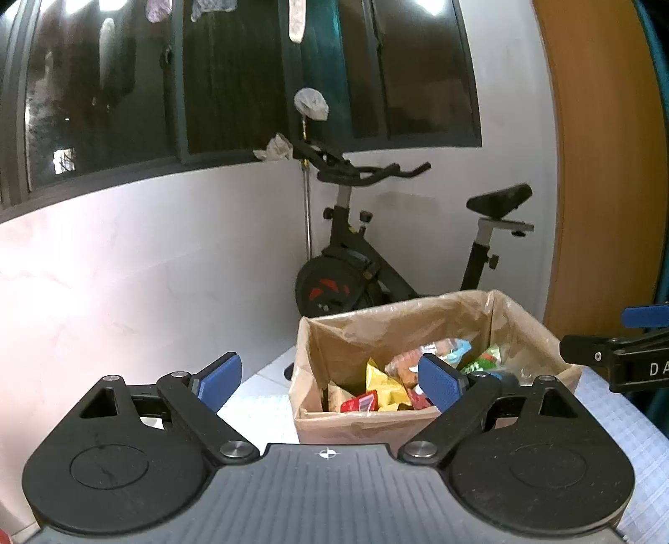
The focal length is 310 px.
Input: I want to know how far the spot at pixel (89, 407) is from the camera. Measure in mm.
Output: 69 millimetres
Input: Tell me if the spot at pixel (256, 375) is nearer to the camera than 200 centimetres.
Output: yes
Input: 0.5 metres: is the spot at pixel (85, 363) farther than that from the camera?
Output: yes
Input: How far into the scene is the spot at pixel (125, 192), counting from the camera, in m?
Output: 0.904 metres
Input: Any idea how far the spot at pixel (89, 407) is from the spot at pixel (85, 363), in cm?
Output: 111.1 centimetres
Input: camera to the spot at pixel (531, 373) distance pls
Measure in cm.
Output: 32.4 centimetres
